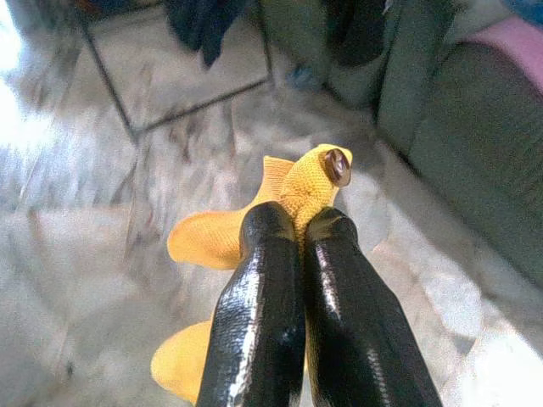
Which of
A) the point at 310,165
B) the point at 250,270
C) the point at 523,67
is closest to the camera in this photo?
the point at 250,270

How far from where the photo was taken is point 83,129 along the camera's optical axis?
111.8 centimetres

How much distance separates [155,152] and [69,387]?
658mm

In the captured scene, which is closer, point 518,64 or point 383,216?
point 518,64

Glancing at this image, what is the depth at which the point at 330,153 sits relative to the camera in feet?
0.306

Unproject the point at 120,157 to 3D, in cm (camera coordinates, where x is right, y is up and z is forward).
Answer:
(-47.4, 14.6, 105.4)

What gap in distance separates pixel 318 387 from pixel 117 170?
1078 millimetres

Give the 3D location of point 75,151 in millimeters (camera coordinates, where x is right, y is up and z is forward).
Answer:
(-614, 166, 1059)

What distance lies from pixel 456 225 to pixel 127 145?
3.352ft

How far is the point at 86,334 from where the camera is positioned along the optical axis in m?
0.775

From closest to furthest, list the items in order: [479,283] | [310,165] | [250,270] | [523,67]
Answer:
[250,270]
[310,165]
[523,67]
[479,283]

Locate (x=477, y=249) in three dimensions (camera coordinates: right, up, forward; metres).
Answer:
(0.556, -0.123, 0.933)

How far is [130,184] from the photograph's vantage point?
994 millimetres

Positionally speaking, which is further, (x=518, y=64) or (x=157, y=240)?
(x=157, y=240)

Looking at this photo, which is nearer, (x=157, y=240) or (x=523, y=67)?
(x=523, y=67)

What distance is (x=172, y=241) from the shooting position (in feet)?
0.443

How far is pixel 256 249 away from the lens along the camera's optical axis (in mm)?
72

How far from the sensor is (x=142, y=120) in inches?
45.55

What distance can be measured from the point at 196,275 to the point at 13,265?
0.453m

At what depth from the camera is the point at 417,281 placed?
87.1cm

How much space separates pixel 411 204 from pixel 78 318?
3.026 feet

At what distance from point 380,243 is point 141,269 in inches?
24.61

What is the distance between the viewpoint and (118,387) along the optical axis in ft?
2.353
